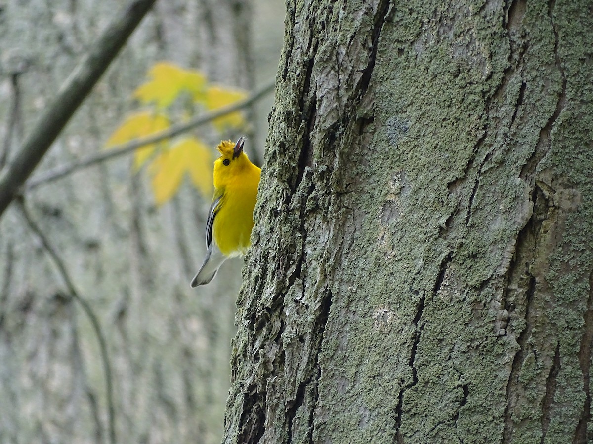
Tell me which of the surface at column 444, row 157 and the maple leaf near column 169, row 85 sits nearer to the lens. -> The surface at column 444, row 157 is nearer the lens.
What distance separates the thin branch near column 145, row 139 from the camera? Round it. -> The depth is 31 inches.
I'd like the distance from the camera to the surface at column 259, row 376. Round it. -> Around 21 inches.
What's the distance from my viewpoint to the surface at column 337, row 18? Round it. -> Close to 20 inches.
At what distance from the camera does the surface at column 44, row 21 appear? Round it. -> It's roughly 39 inches from the lens.
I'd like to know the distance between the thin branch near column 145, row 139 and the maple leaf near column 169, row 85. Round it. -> Just about 3 inches.
